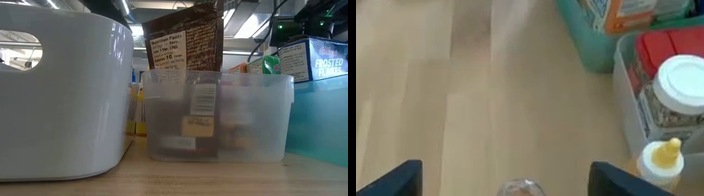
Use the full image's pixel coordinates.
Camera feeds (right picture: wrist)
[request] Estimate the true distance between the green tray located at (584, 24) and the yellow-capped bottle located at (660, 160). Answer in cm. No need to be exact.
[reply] 19 cm.
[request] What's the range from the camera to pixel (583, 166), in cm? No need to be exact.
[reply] 37 cm.
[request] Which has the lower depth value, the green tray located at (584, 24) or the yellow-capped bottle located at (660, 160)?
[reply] The yellow-capped bottle.
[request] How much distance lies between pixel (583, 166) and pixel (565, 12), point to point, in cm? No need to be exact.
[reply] 19 cm.
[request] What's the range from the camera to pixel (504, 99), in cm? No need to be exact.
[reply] 41 cm.
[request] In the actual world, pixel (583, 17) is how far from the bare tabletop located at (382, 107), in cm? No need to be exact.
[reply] 23 cm.
